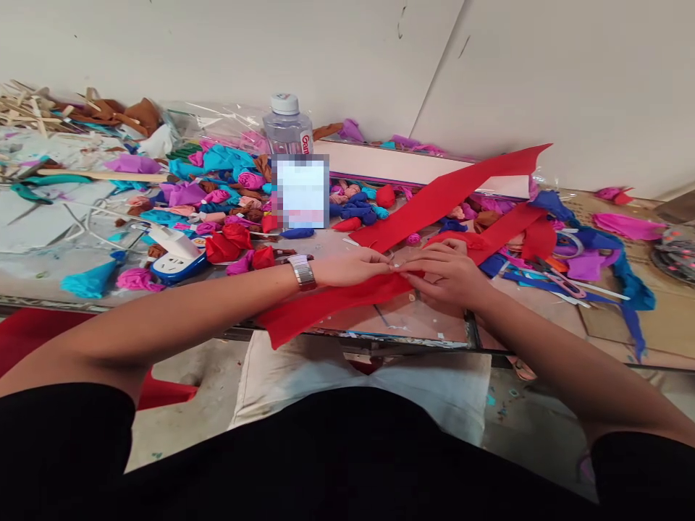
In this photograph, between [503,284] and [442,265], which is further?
[503,284]

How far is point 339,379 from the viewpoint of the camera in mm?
472

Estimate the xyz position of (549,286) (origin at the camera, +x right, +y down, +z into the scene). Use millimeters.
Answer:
(374, 64, 411)

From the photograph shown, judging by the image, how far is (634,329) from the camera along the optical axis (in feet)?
1.226

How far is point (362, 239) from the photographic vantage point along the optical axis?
1.410ft

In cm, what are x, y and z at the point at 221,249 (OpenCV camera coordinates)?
(-19.4, -2.2, 35.5)

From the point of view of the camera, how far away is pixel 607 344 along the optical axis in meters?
0.359

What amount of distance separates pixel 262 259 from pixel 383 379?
437 mm

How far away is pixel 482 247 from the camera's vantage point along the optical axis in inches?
16.31

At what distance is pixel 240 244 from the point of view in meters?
0.373

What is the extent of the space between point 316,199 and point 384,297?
252 millimetres

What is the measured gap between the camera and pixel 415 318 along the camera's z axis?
1.125 ft

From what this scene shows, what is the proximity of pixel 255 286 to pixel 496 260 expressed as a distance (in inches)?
16.39

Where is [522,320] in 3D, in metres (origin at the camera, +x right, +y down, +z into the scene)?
(0.220, 0.100, 0.279)

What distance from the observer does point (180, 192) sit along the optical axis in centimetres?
40.7

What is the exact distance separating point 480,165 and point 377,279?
38.9cm

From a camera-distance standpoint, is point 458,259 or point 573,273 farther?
point 573,273

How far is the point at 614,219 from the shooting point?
1.815 ft

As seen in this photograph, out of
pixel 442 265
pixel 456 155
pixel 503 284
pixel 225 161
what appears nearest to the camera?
pixel 442 265

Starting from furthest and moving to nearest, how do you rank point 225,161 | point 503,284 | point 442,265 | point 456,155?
point 456,155
point 225,161
point 503,284
point 442,265

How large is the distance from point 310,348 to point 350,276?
333mm

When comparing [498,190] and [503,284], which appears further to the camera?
[498,190]

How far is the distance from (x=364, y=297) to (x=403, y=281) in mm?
71
